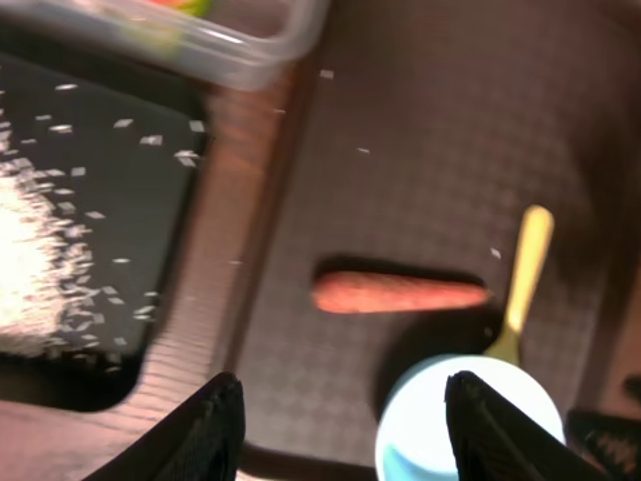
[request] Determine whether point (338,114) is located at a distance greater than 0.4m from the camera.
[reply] no
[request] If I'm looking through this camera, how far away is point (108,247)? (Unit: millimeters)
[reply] 271mm
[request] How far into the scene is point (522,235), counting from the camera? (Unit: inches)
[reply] 12.8in
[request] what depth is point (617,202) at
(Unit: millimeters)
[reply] 345mm
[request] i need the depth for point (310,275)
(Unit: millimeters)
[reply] 297mm
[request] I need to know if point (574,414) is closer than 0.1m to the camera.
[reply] no
